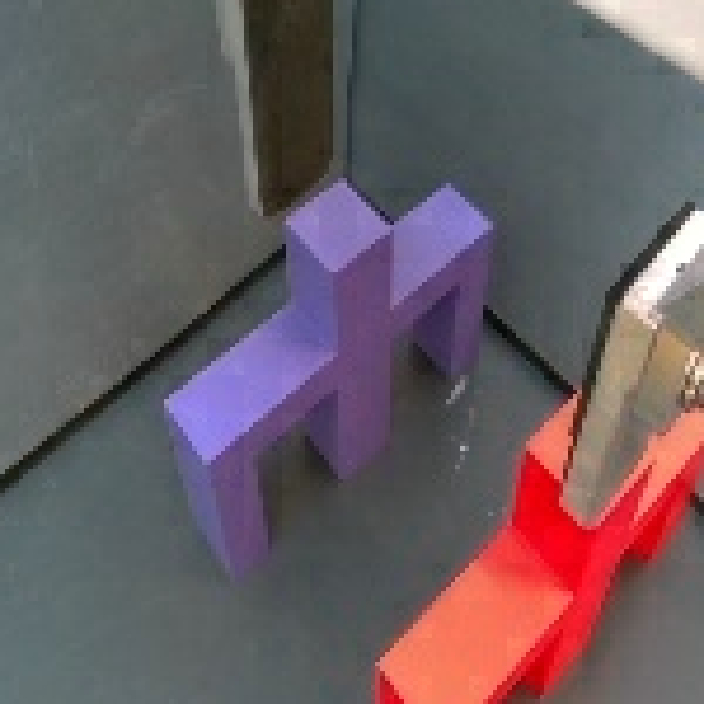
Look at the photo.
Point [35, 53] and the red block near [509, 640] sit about 0.295m from each other.
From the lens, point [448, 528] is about 0.335m away.
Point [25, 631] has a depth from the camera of 0.314m.
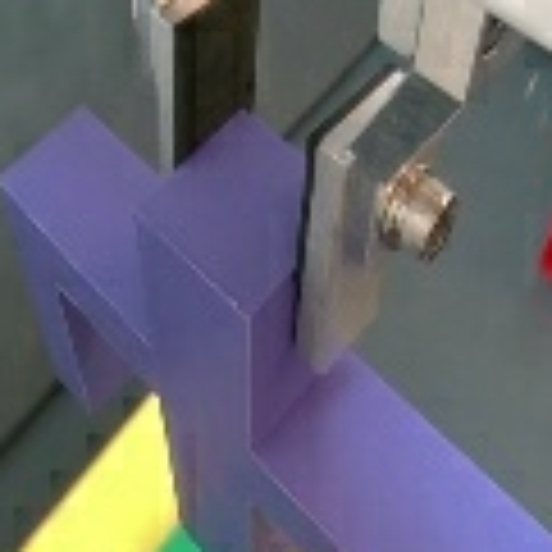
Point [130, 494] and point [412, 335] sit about 0.213m from each other.
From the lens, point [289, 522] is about 0.156m away.
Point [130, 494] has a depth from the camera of 0.350m.
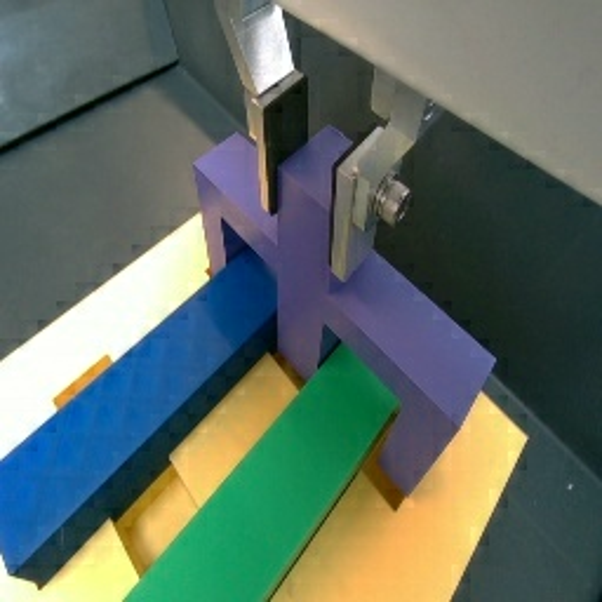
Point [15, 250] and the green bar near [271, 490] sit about 0.285m from each other.
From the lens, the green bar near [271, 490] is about 0.158m away.
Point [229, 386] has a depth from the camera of 0.201m.
